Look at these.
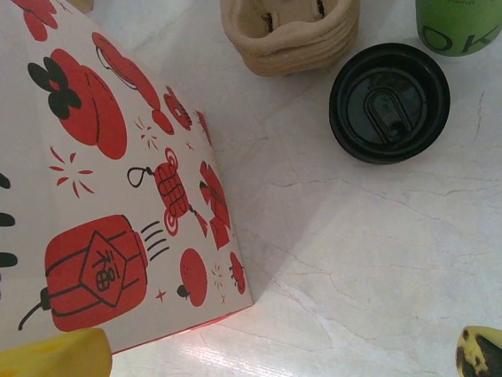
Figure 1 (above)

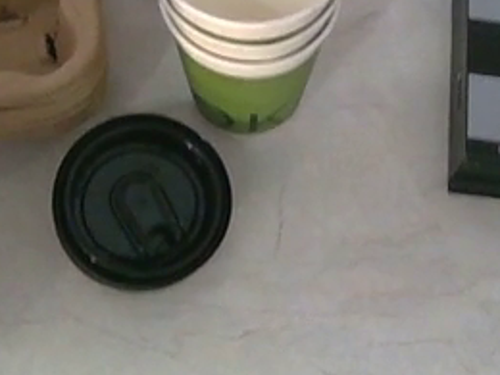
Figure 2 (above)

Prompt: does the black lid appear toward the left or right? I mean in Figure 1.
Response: right

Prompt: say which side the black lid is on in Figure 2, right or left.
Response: left

